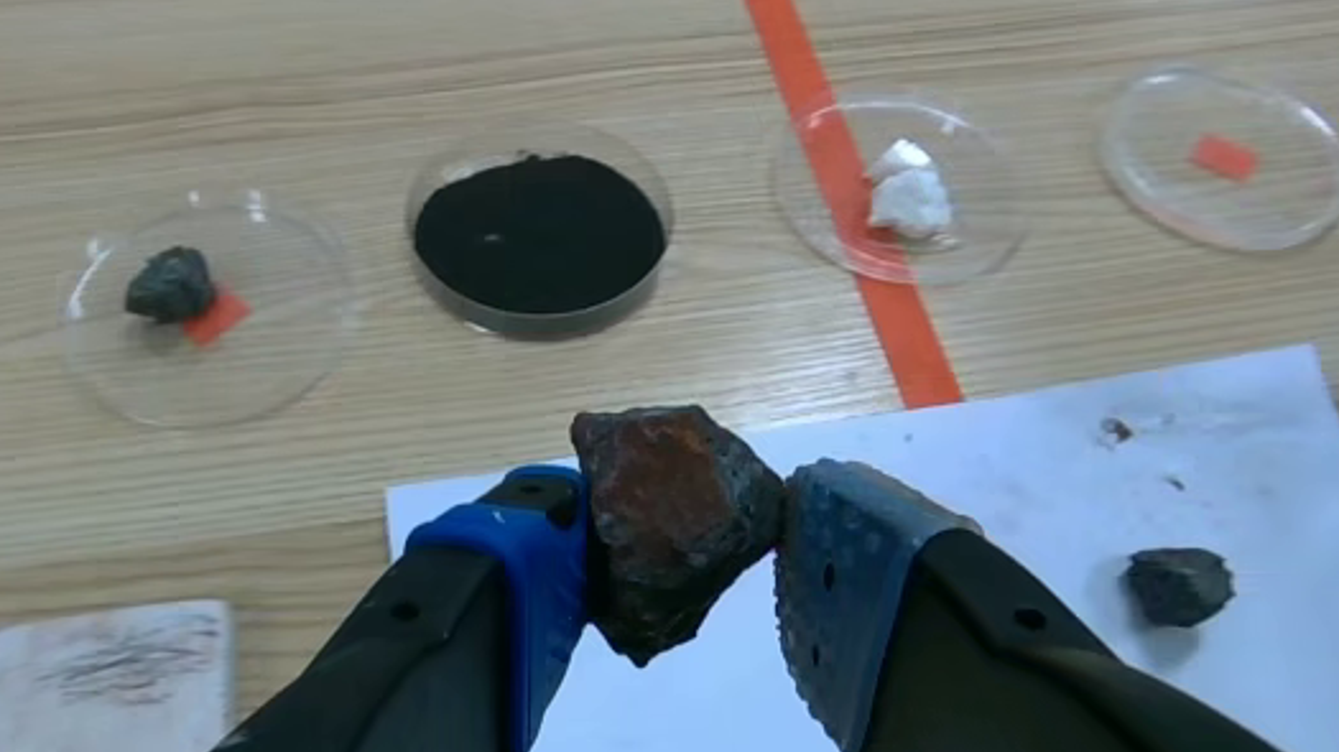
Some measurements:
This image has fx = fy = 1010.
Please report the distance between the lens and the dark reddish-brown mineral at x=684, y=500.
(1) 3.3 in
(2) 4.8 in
(2)
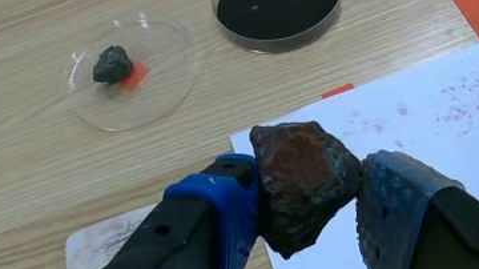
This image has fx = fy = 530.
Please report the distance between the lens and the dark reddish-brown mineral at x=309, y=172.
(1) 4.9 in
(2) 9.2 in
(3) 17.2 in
(1)
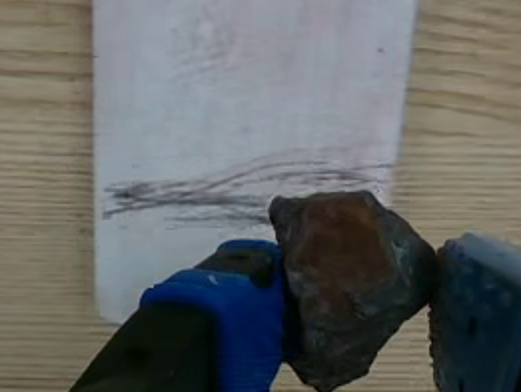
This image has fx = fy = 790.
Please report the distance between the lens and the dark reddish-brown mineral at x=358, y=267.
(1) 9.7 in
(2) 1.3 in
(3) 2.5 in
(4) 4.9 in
(4)
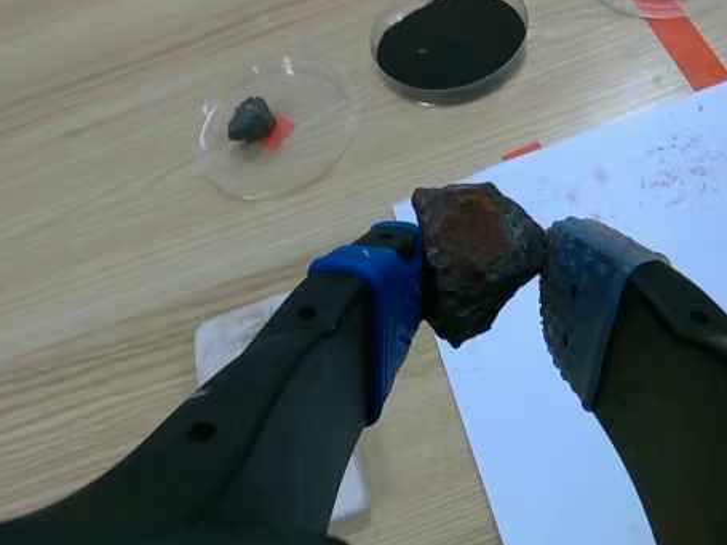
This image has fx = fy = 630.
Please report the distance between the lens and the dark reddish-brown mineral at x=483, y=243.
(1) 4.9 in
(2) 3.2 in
(1)
